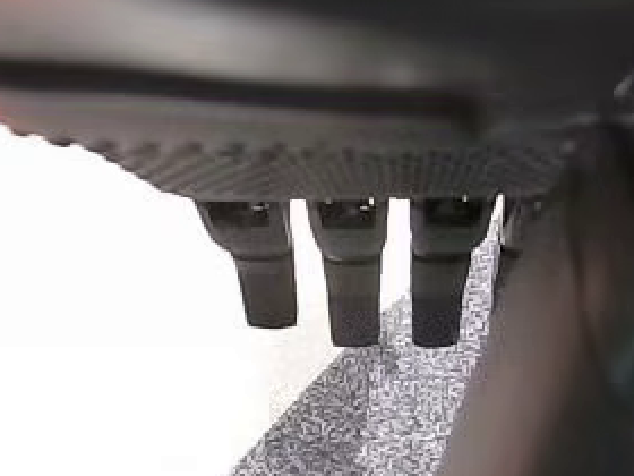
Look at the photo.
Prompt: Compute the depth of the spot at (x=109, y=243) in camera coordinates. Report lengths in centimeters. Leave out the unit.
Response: 67

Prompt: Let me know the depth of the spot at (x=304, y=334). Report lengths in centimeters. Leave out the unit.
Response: 63

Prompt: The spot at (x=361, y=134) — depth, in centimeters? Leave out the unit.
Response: 7

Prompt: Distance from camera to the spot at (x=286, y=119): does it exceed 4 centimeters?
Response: Yes.

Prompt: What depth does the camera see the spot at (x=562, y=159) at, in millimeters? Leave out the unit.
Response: 67

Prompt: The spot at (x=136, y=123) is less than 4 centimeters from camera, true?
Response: No.

